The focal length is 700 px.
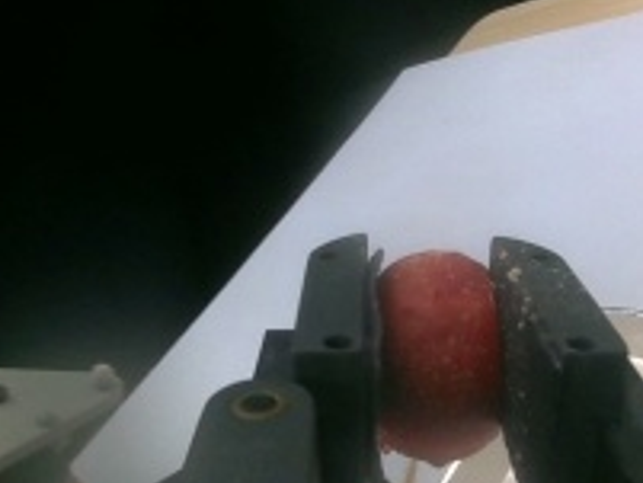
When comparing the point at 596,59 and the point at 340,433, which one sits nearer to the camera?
the point at 340,433

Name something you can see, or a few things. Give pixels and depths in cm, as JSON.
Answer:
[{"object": "fruit", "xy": [436, 350], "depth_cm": 9.2}]

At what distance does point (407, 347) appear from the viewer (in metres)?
0.09

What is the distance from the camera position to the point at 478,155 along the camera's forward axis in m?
0.42

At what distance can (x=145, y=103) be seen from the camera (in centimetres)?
114.1

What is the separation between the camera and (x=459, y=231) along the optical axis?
373 millimetres

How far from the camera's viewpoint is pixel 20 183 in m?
1.07

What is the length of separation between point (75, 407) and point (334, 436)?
0.352ft

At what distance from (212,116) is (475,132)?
0.80m

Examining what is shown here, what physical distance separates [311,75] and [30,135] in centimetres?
46.8

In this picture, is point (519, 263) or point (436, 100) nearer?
point (519, 263)

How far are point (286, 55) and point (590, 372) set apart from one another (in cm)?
119.5

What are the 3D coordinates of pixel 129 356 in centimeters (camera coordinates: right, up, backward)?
(-30.4, -18.4, -112.9)

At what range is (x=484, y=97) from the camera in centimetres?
46.6

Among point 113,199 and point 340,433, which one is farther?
point 113,199

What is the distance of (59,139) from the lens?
1.09 metres

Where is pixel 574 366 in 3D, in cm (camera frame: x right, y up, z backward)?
(2.7, -1.3, -7.2)

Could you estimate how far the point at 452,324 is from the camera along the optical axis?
3.65 inches
